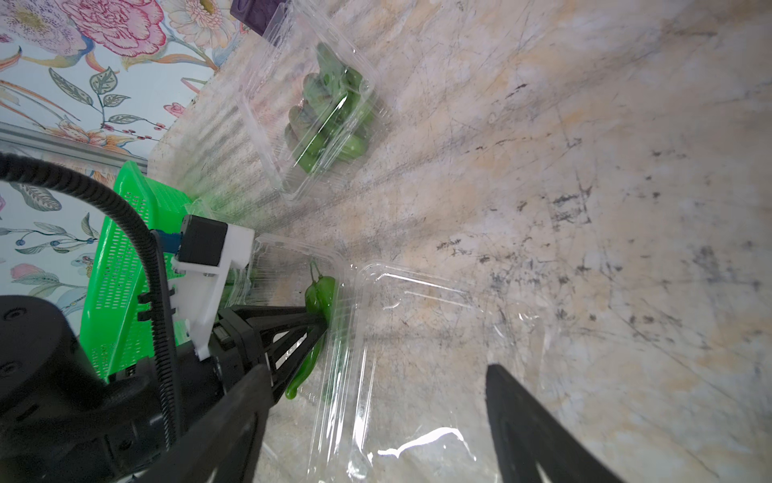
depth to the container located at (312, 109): 27.7cm
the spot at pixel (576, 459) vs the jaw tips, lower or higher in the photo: lower
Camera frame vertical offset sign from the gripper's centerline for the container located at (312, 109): up
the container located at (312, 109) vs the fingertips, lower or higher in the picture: higher
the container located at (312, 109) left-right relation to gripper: left
